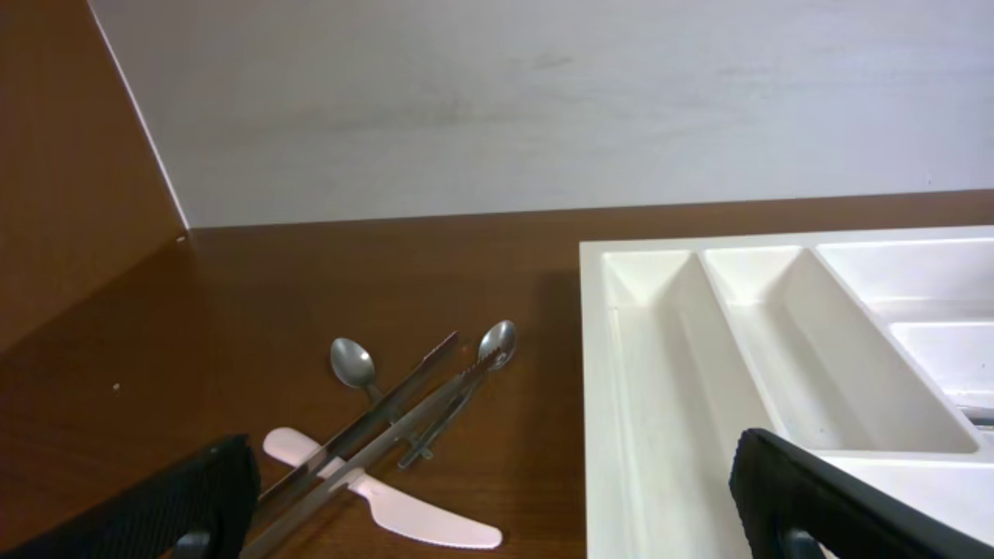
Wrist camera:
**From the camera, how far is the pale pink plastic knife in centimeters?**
27.4 centimetres.

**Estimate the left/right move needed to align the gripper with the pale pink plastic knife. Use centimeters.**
Left 5.1 centimetres.

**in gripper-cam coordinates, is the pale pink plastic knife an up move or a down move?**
Down.

